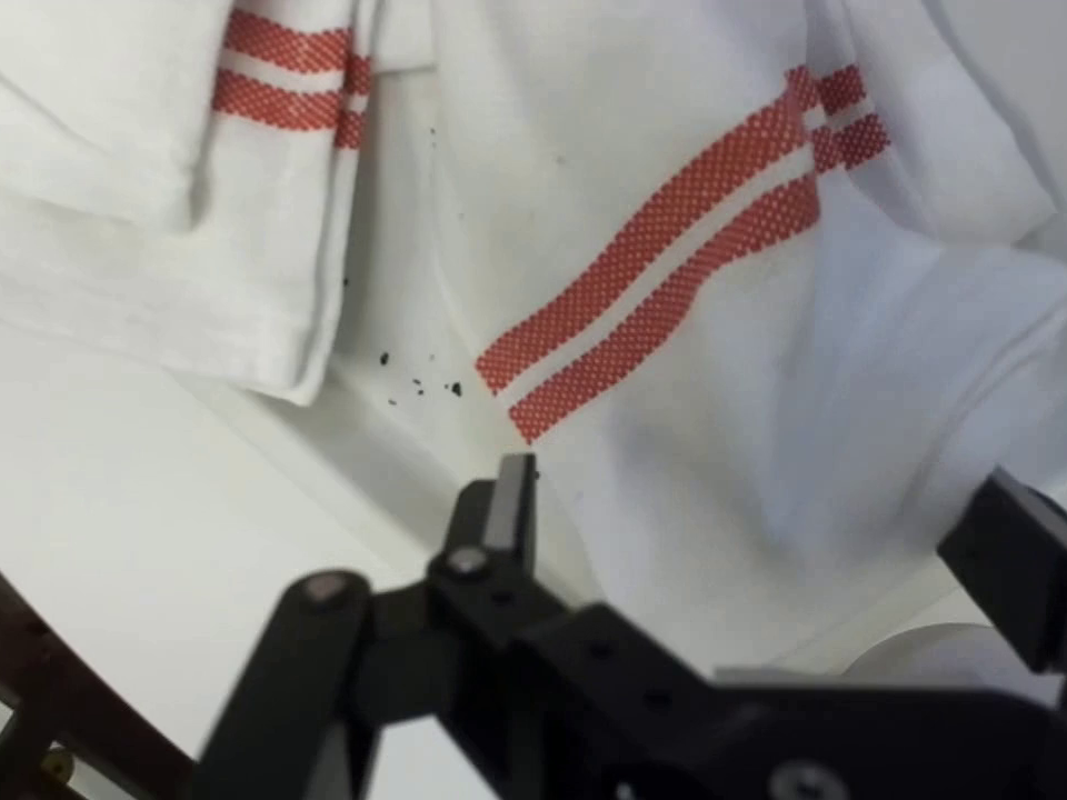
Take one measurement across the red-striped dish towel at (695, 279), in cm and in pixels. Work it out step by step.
True span ≈ 14.8 cm
Edges: (495, 395), (992, 109)
Apparent span = sqrt((992 - 495)^2 + (395 - 109)^2) = 573 px
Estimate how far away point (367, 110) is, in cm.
21.6
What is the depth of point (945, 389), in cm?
14.8
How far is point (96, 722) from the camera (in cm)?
71.6
